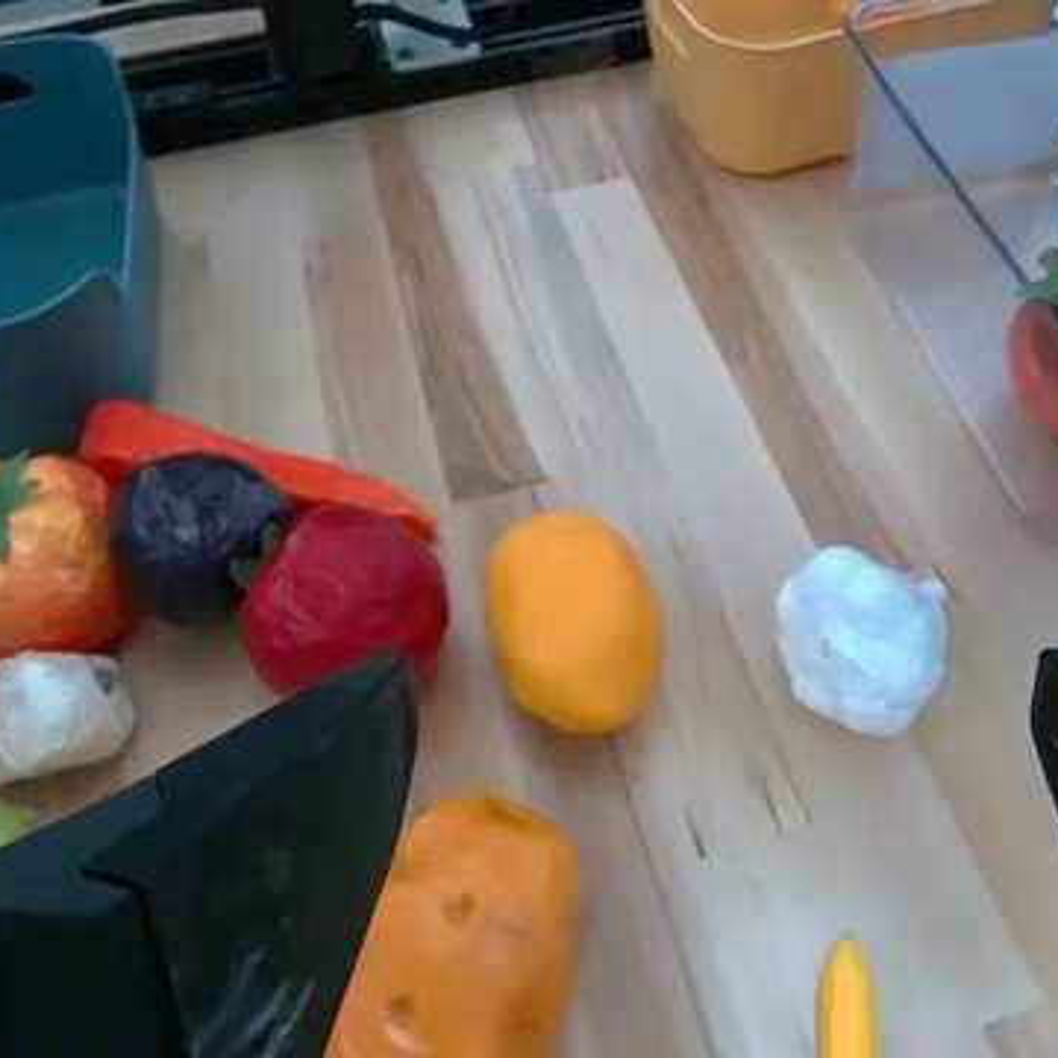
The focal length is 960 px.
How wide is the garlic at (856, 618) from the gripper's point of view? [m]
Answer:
approximately 0.055 m
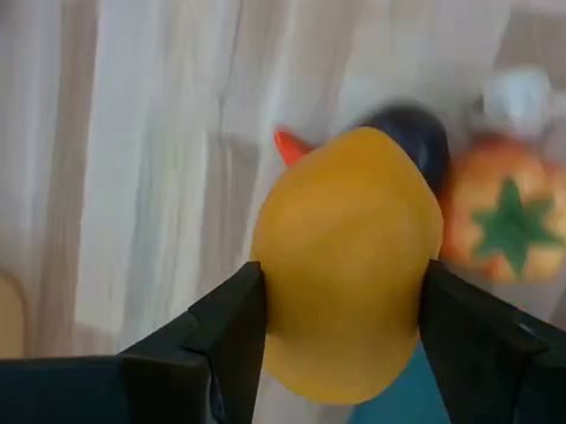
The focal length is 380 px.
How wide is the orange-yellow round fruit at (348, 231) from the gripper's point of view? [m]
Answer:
approximately 0.046 m
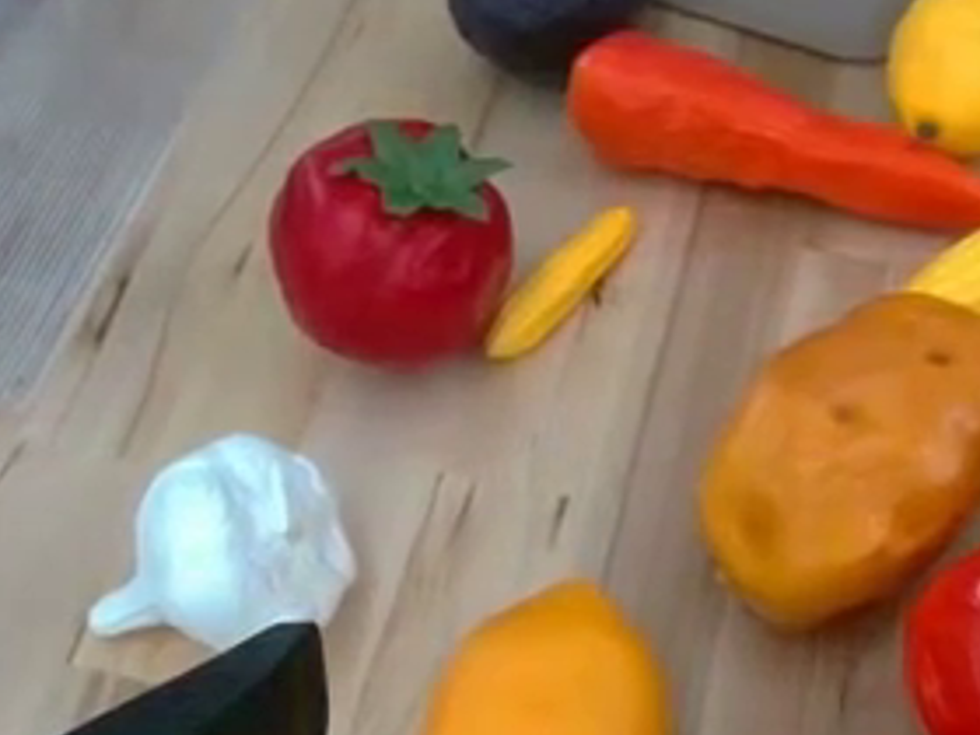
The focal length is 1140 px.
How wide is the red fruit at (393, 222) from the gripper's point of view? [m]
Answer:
approximately 0.064 m
